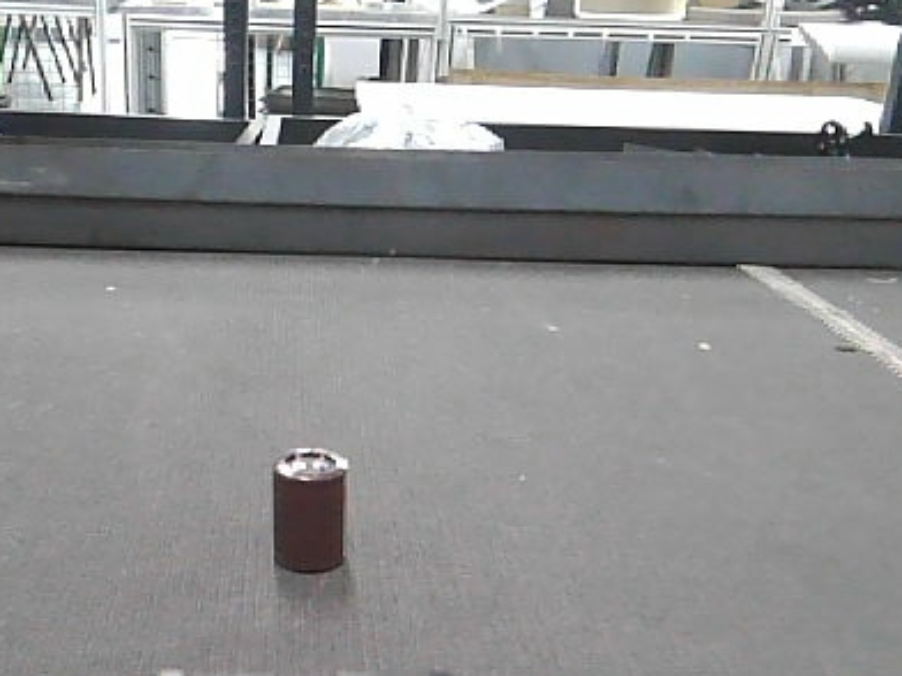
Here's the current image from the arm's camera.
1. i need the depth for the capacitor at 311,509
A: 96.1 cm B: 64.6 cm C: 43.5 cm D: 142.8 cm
C
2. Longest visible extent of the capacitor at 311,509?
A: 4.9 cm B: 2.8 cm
A
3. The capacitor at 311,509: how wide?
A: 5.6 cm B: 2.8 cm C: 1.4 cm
B
